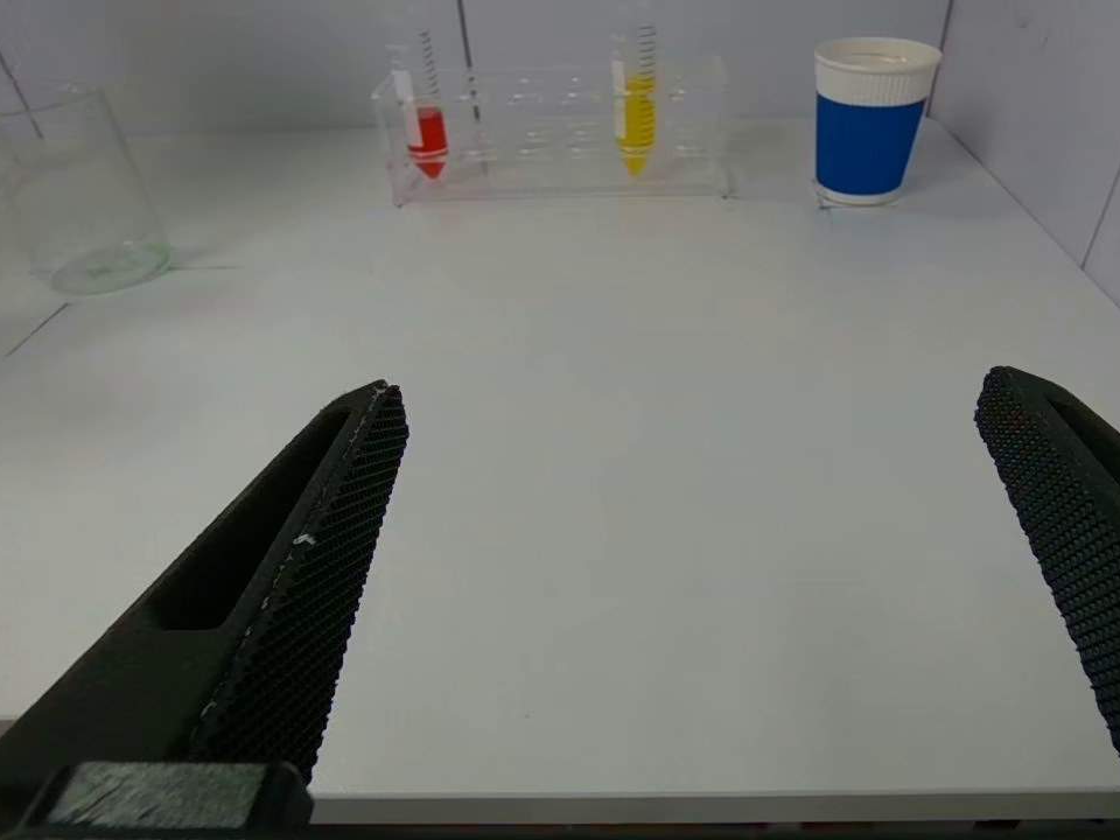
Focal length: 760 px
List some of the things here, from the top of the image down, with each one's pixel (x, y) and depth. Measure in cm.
- tube with yellow liquid: [635, 71], 50.4 cm
- tube with red liquid: [414, 71], 49.0 cm
- blue paper cup: [873, 92], 45.8 cm
- clear test tube rack: [550, 131], 61.9 cm

